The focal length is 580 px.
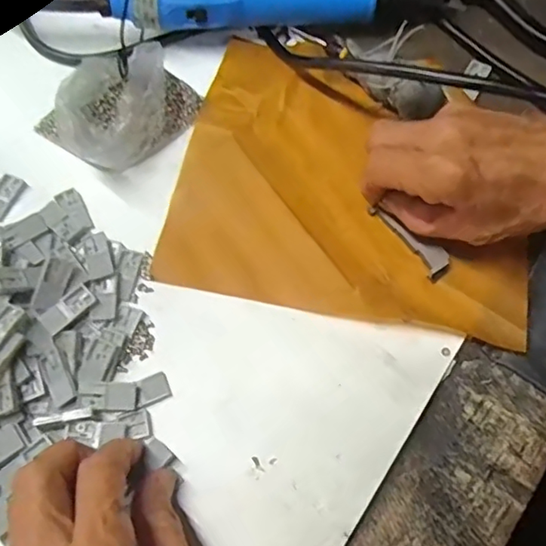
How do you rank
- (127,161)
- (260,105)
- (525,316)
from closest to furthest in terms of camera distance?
(525,316)
(127,161)
(260,105)

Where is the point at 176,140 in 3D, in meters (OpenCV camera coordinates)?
(-0.058, -0.080, 0.347)

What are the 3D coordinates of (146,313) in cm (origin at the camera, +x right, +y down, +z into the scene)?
(-6.6, 2.1, 30.2)

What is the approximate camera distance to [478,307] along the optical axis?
29.2 cm

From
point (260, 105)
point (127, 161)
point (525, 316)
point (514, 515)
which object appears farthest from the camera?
point (260, 105)

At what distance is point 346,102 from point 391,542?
9.87 inches

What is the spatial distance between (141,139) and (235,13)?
0.101 metres

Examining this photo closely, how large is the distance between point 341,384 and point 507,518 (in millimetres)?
94

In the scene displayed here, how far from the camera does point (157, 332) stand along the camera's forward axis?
0.298 meters

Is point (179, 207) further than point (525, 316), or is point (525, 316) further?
point (179, 207)

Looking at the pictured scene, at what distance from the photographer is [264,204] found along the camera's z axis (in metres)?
0.322

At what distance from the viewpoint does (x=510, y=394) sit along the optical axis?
0.920 ft

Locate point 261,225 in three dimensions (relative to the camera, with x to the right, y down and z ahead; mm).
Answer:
(-6, -26, 315)

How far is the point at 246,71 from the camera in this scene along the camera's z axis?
0.367 m

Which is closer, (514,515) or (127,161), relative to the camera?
(514,515)

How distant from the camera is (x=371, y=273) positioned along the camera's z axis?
0.307m

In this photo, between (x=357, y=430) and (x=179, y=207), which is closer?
(x=357, y=430)

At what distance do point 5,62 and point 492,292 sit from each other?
33.5cm

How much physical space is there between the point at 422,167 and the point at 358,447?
0.130 m

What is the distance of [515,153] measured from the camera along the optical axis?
0.250m

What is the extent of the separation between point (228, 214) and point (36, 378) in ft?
0.425

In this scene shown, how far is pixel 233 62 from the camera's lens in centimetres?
36.8

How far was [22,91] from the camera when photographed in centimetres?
37.0
